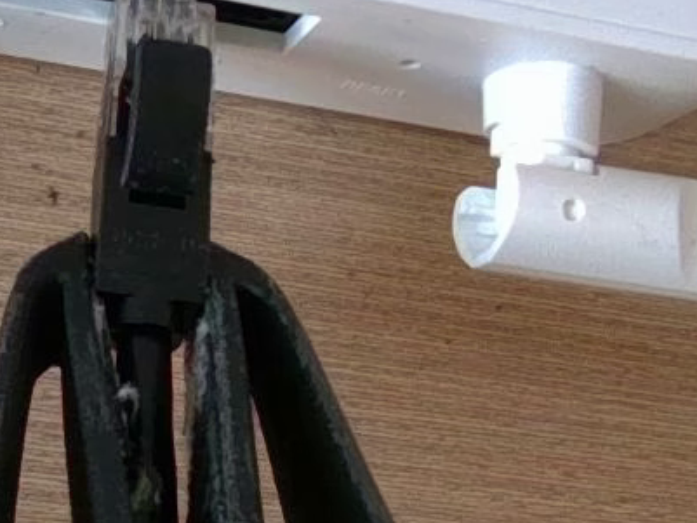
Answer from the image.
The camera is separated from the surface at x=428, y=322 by 0.174 m.
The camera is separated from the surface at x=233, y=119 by 0.167 m.
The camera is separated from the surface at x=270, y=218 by 0.166 m.
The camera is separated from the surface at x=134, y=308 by 0.112 m.
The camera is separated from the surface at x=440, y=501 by 0.168 m.
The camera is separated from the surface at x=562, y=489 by 0.176 m.
